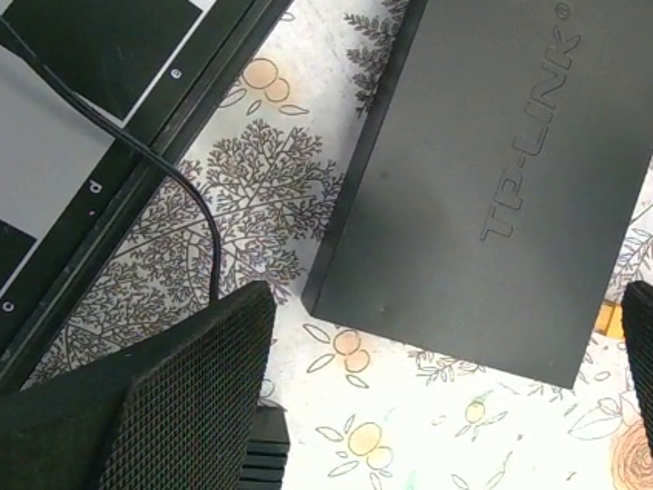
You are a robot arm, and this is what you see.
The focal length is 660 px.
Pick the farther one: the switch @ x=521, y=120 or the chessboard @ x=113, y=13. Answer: The switch
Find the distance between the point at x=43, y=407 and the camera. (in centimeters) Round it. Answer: About 9 centimeters
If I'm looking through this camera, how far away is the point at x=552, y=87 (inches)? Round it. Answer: About 8 inches
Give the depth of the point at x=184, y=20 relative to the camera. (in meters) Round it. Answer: About 0.18 meters
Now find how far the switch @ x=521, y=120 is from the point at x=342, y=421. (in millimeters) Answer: About 122 millimeters
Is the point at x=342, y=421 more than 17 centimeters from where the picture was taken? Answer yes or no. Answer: Yes
